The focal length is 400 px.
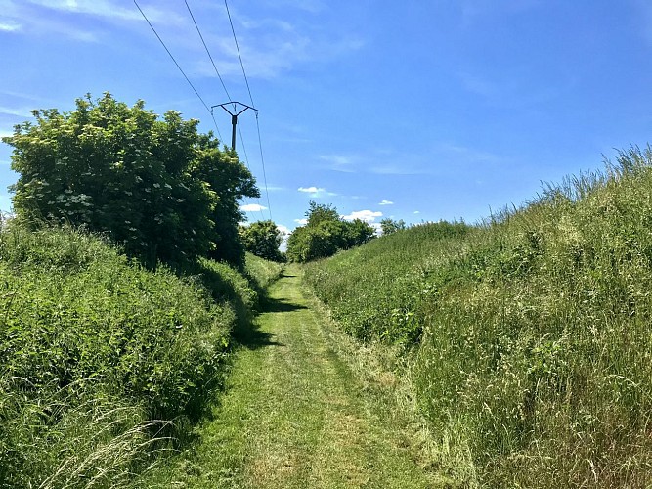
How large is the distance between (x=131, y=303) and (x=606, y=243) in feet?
24.1

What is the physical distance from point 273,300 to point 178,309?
1347cm

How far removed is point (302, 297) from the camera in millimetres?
22781

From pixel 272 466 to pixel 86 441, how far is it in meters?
1.95

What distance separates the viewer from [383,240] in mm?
26000

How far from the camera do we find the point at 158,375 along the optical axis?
16.9 feet

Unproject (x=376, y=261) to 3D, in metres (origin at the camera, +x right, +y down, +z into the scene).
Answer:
(2.28, 0.77, 17.78)

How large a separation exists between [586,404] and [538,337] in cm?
118

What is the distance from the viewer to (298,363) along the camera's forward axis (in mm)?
8938

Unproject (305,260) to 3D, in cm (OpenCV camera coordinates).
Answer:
(-269, 211, 5200)

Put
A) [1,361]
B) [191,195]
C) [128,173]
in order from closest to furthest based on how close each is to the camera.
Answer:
1. [1,361]
2. [128,173]
3. [191,195]

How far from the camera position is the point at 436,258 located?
11109 millimetres

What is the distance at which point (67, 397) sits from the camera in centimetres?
400

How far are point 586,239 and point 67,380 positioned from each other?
24.1 feet

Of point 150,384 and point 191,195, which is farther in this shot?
point 191,195

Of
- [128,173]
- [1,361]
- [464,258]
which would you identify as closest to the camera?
[1,361]

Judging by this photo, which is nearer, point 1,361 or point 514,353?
point 1,361

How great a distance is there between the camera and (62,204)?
426 inches

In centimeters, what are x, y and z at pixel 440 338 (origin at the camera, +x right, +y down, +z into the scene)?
(181, 150, 630)

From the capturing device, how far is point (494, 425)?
421 centimetres

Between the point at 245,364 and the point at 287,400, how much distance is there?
2417 mm

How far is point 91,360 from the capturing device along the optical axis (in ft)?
15.2

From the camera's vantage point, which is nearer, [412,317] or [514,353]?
[514,353]
